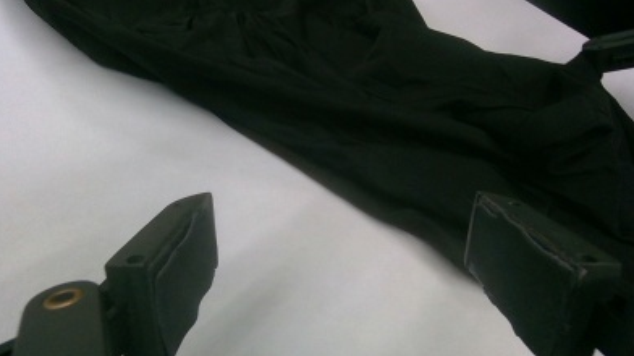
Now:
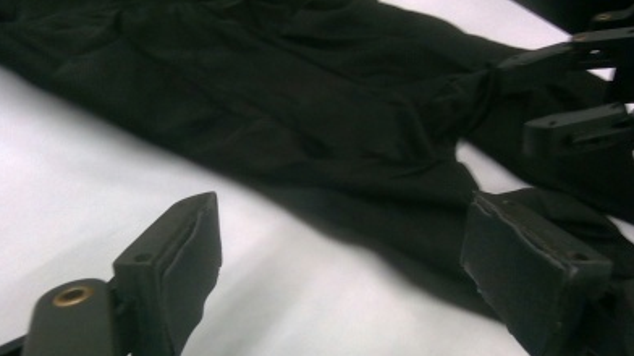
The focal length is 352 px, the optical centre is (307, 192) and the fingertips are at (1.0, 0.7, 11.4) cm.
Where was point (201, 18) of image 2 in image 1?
[256, 28]
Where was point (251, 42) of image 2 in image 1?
[294, 54]
